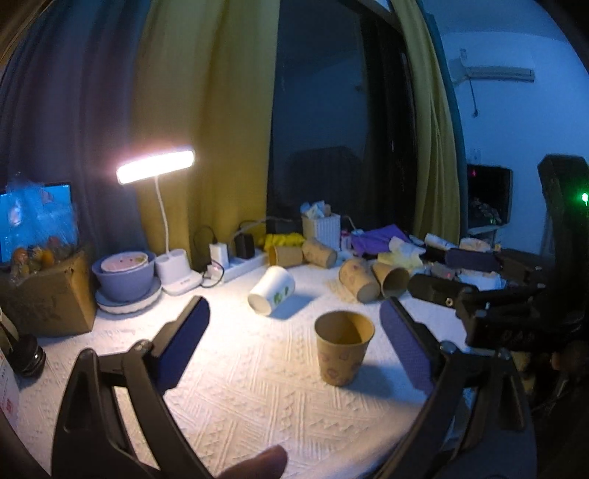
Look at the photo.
Input: How far is the white plate @ (x=107, y=305) from me, looking through this camera? [cm] Number only.
Output: 33.9
Input: From this photo, how wide is the white paper cup @ (x=275, y=286)? [cm] Number only.
Output: 6.0
Input: depth from camera for the white paper cup @ (x=275, y=286)
[cm] Number only.
Output: 41.7
Input: Which of the white desk lamp and the white perforated basket @ (x=326, y=230) is at the greater distance from the camera?
Output: white perforated basket
Input: How long is the white paper cup @ (x=275, y=286)? [cm] Number only.
Output: 10.2
